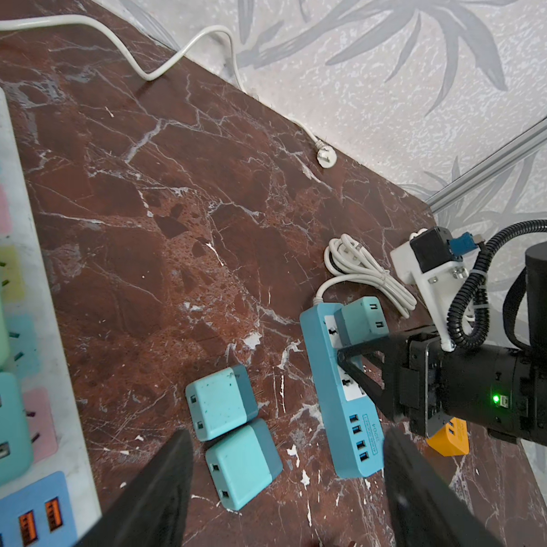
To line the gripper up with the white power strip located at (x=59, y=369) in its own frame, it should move 132 millimetres left and 40 millimetres down.
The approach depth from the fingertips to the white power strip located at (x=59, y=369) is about 73 millimetres.
